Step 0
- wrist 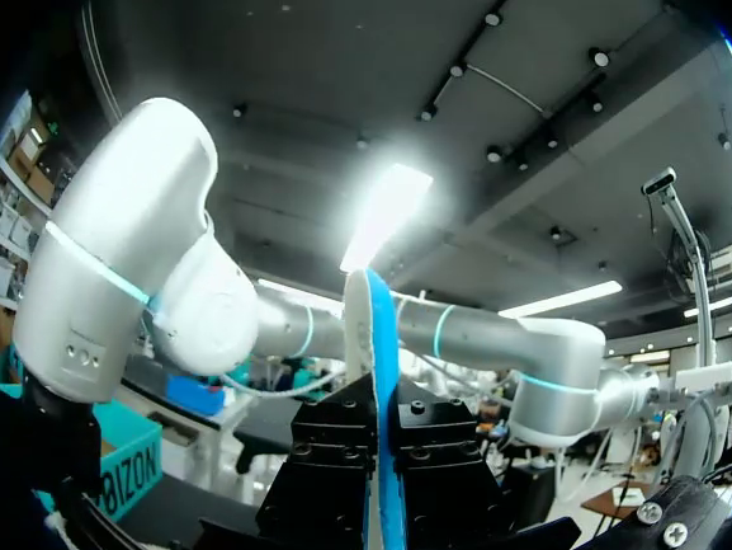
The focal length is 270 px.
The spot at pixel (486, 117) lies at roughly 1.4 m from the camera.
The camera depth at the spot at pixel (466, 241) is 2.5 m.
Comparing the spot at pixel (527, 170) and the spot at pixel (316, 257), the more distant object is the spot at pixel (316, 257).
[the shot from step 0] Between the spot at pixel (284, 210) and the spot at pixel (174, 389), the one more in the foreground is the spot at pixel (174, 389).
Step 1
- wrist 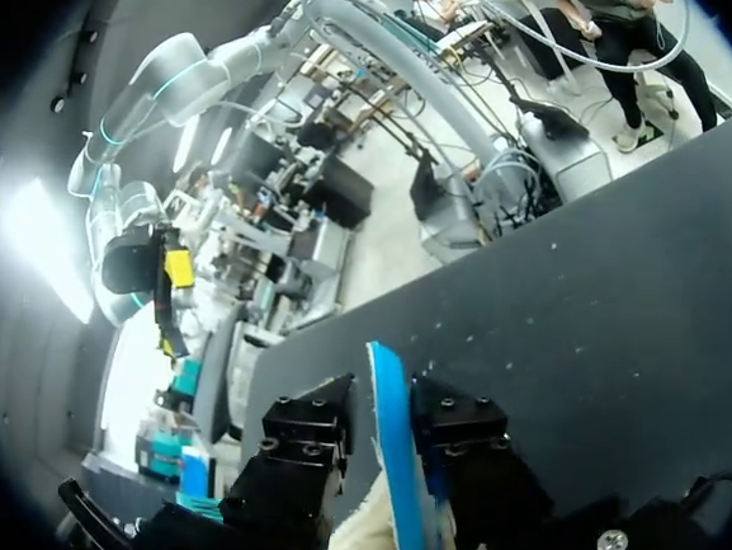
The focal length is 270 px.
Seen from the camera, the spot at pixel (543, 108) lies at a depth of 0.6 m.
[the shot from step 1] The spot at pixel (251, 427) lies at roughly 0.5 m from the camera.
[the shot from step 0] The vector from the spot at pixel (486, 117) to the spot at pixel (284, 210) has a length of 2.3 m.
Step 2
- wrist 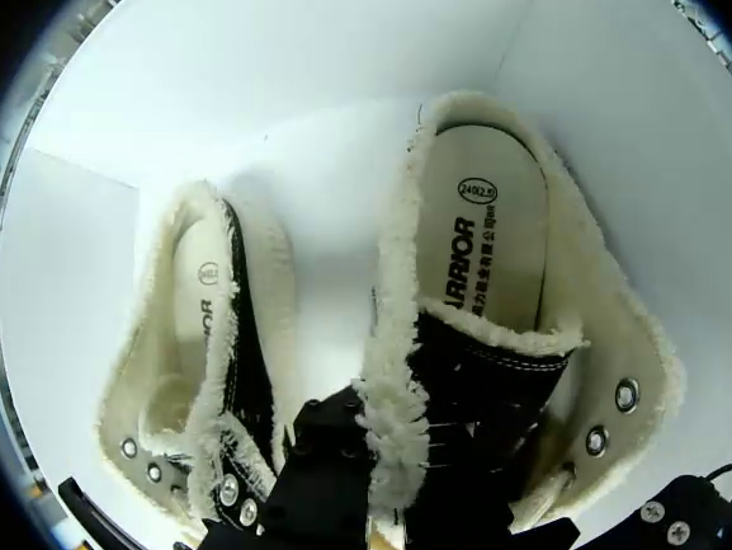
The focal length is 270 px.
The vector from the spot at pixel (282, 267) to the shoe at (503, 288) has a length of 0.1 m.
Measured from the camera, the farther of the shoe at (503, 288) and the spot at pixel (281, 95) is the spot at pixel (281, 95).
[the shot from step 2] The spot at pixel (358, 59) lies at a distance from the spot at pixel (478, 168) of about 0.1 m.
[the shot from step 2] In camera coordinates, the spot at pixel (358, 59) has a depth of 0.1 m.
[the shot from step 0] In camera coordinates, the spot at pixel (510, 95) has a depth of 1.2 m.
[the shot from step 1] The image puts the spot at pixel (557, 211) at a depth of 0.2 m.
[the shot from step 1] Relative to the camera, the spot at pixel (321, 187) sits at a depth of 2.1 m.
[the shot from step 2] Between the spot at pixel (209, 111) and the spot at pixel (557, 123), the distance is 0.2 m.
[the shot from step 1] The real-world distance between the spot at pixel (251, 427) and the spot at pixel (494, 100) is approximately 2.4 m.
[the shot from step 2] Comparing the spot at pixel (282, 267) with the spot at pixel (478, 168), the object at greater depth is the spot at pixel (282, 267).
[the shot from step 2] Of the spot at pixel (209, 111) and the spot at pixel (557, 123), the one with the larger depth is the spot at pixel (209, 111).
